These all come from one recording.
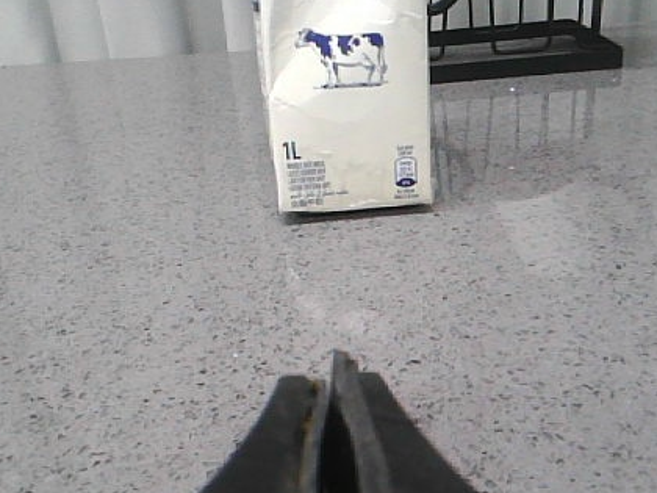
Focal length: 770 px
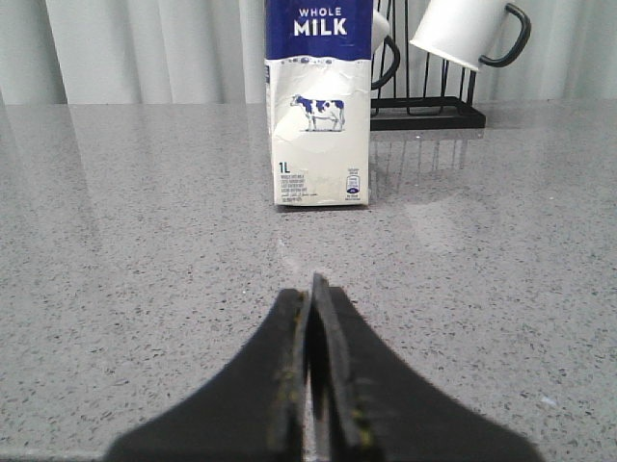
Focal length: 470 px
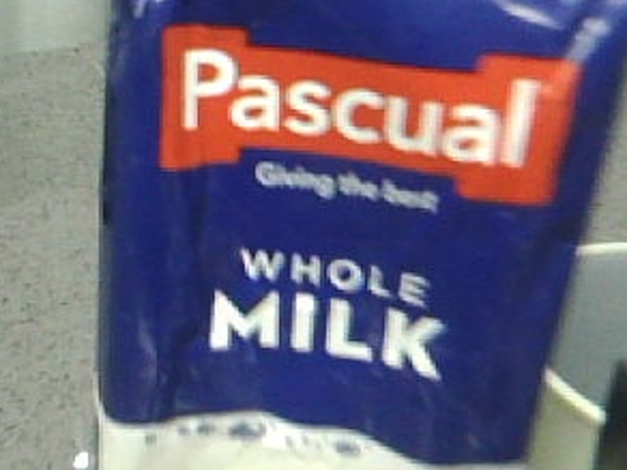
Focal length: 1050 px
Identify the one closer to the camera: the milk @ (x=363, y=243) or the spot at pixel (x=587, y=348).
the milk @ (x=363, y=243)
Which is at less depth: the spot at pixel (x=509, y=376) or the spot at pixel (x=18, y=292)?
the spot at pixel (x=509, y=376)
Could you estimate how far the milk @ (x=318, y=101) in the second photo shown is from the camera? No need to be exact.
34cm
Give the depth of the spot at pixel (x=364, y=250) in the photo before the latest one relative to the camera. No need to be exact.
31cm
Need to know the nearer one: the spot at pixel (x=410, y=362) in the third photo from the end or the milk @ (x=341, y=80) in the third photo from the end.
the spot at pixel (x=410, y=362) in the third photo from the end
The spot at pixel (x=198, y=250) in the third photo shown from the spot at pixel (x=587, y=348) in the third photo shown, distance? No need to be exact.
15cm
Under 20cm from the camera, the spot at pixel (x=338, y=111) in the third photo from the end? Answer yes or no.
no
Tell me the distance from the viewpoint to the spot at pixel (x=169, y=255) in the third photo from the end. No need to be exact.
35cm
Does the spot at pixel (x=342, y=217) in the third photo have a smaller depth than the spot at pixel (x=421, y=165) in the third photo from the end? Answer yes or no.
yes
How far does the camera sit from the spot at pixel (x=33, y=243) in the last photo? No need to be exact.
42cm
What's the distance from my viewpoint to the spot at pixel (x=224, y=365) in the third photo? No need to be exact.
16cm
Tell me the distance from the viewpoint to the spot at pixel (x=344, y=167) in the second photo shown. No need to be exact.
36cm
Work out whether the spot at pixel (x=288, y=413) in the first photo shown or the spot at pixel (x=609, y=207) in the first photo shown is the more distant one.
the spot at pixel (x=609, y=207) in the first photo shown
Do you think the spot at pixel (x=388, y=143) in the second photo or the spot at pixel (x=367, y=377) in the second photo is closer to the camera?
the spot at pixel (x=367, y=377) in the second photo
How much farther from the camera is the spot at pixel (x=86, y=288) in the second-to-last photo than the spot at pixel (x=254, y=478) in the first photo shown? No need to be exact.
20cm
